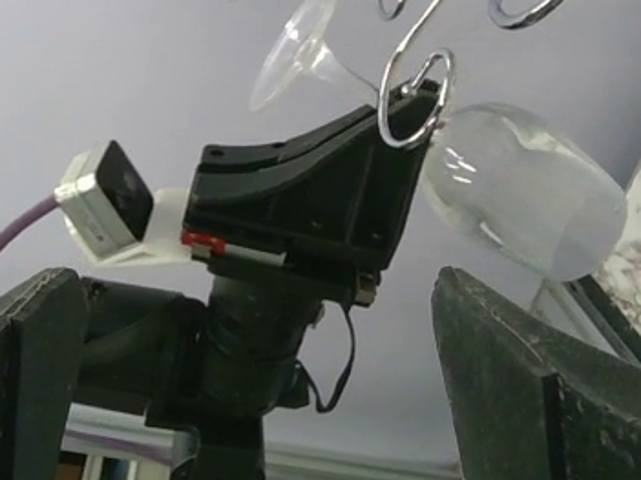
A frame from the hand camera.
How far off is the point at 590,46 from whoever took this picture? Reply in plain English.
65.0 cm.

Work out how far the point at 360,342 is from the camera's viewpoint. Reply in plain English.
Its depth is about 79.2 cm.

the depth at the point at 39,238? Reply in plain English.
It's about 69.0 cm away.

Distance from camera: which is greater, the point at 592,229 or the point at 632,356? Reply in plain English.
the point at 632,356

What distance is there between the point at 39,238 and the point at 590,46? Reply in plain English.
The distance is about 55.1 cm.

which one is more distant the point at 44,413 or the point at 490,216
Reply in plain English.
The point at 490,216 sits farther back.

Tell me the distance between the point at 44,413 and the point at 360,342. Reply in plain English.
roughly 68.0 cm

